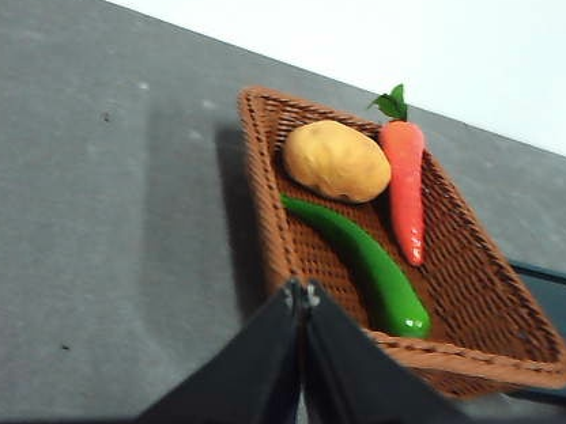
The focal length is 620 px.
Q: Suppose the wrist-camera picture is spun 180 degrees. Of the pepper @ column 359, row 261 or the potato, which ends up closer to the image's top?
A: the pepper
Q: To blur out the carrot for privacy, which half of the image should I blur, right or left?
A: right
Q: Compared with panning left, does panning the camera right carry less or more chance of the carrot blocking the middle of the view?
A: more
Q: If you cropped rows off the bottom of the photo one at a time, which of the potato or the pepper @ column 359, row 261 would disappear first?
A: the pepper
